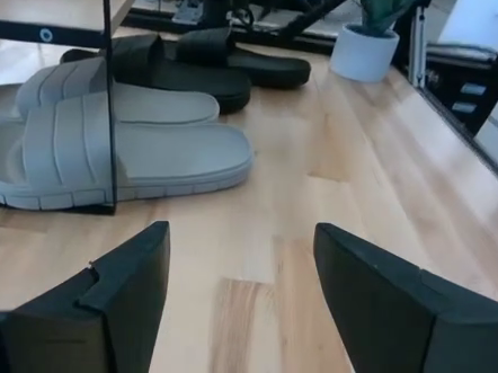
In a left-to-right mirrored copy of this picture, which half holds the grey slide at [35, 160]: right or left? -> right
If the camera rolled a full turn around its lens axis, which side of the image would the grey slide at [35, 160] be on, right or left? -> left
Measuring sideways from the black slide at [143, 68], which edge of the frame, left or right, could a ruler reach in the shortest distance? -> left
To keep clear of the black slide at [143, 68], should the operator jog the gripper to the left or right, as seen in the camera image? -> right
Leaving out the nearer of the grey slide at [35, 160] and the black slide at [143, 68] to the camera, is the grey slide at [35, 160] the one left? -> no
